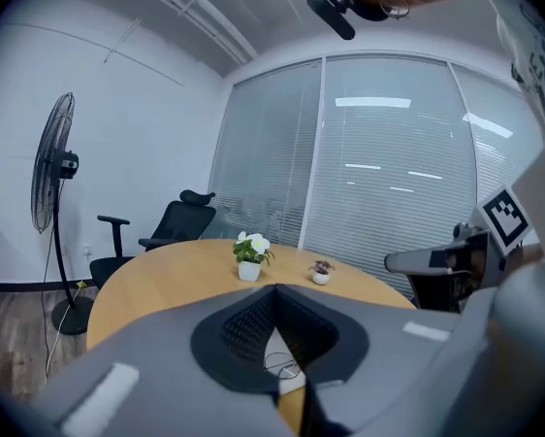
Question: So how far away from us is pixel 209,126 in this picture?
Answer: 57.0 inches

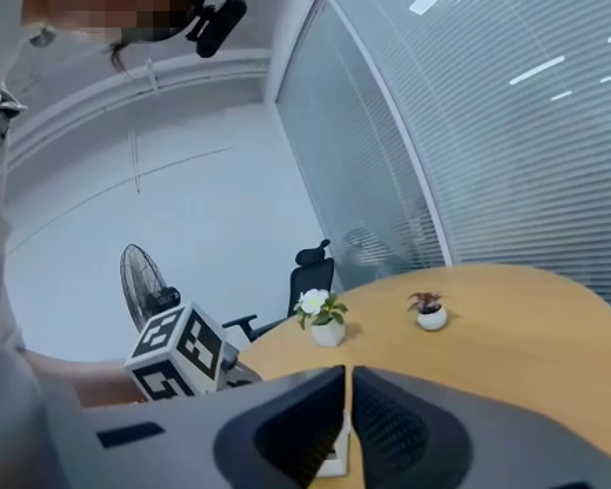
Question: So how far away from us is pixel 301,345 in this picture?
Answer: 22.5 inches

